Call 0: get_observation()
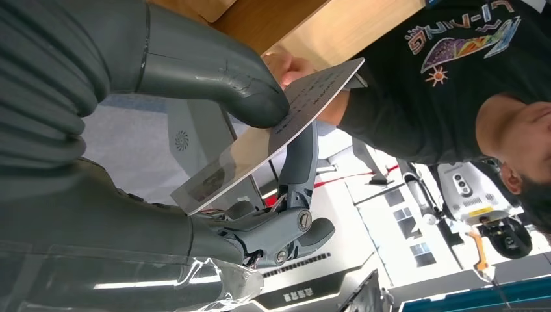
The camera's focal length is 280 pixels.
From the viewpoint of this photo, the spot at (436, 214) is 1.71 m away.
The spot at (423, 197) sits 1.74 m from the camera.
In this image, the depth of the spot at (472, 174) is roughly 1.54 m.
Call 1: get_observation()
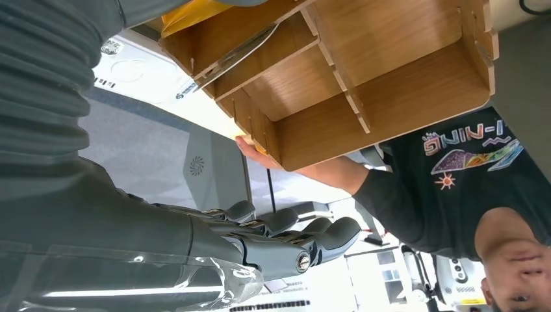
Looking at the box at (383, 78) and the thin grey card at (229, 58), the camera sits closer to the thin grey card.
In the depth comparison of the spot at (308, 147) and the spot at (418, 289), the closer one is the spot at (308, 147).
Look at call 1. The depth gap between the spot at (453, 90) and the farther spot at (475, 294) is 1.25 m.
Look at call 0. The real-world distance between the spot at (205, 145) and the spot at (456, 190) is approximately 1.41 m.
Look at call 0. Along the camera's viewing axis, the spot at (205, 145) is 1.24 m out.
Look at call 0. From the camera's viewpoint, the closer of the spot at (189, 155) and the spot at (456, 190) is the spot at (189, 155).
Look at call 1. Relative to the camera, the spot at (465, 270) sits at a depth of 1.53 m.
